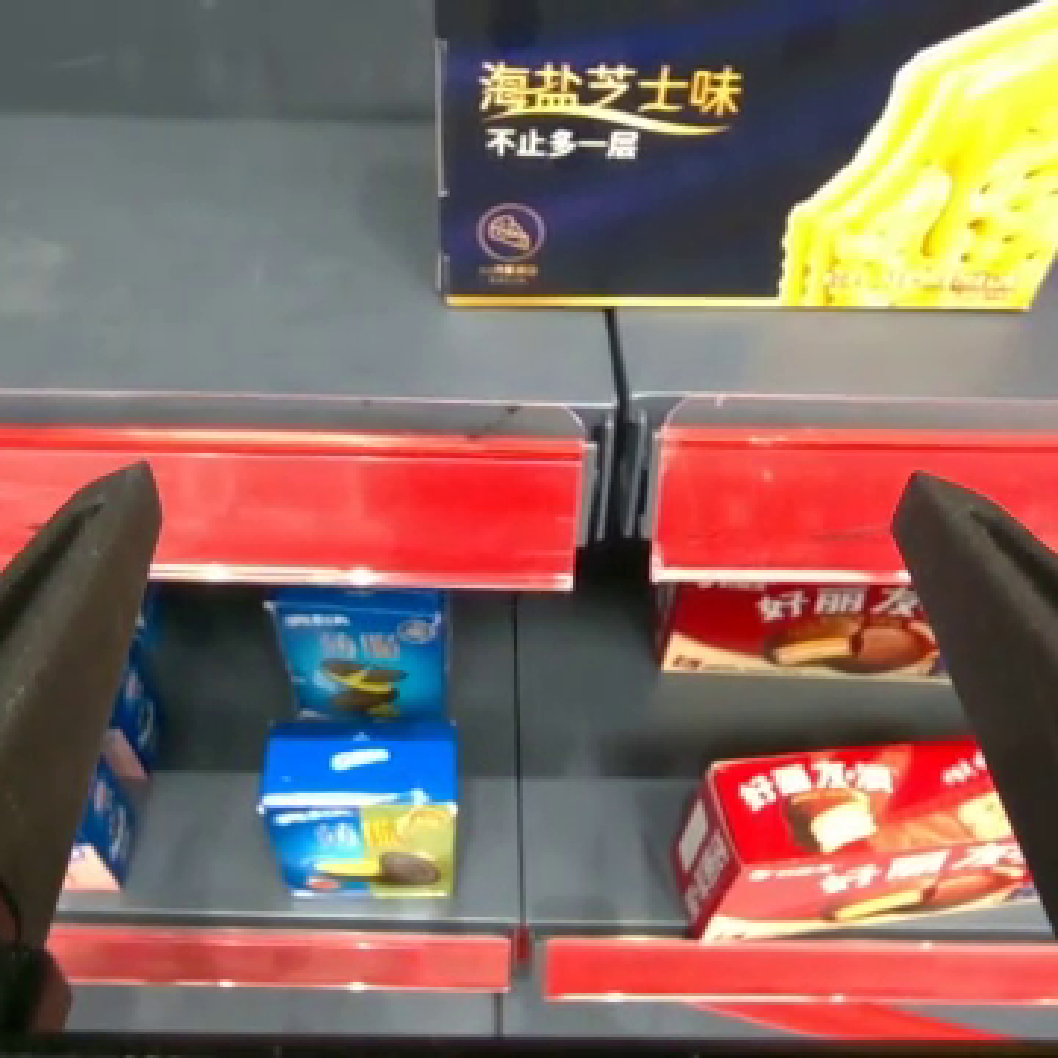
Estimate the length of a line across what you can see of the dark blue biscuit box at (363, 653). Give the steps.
Real span ≈ 9.3 cm
Edges: (283, 653), (445, 653)
Span in the image = 445 - 283 = 162 px
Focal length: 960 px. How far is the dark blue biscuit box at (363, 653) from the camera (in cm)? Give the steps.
Depth = focal length * real span / span in the image = 960 * 9.3 / 162 = 55.1 cm
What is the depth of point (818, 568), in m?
0.243
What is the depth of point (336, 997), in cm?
57.6
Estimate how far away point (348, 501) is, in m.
0.239
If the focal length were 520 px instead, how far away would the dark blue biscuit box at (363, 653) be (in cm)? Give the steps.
Depth = focal length * real span / span in the image = 520 * 9.3 / 162 = 29.9 cm
